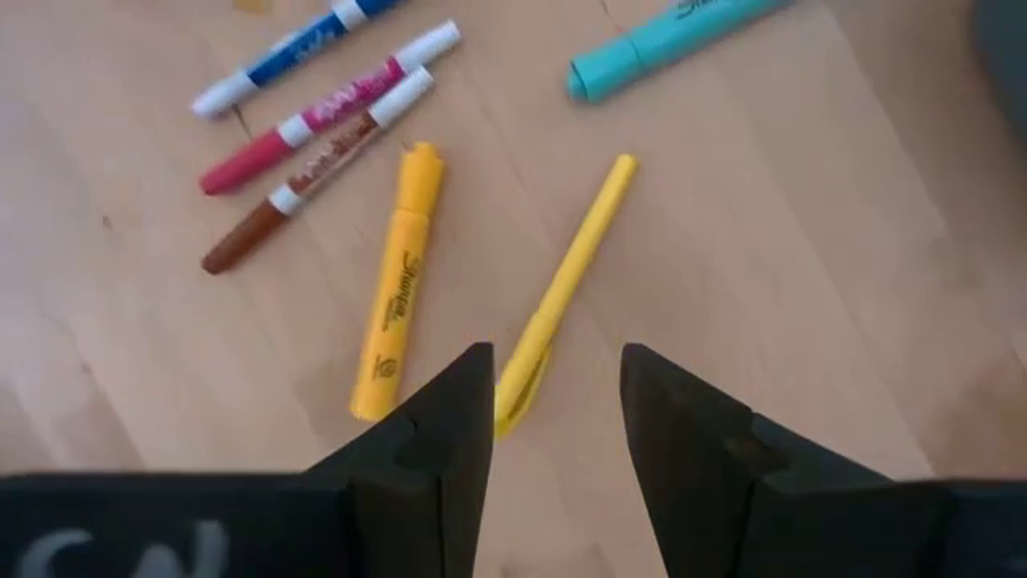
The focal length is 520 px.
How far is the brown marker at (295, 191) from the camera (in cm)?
23.7
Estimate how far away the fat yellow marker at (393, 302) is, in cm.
22.2
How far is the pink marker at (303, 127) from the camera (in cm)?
23.1
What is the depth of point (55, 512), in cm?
3.3
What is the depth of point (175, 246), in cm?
24.8
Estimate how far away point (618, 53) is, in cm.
20.1
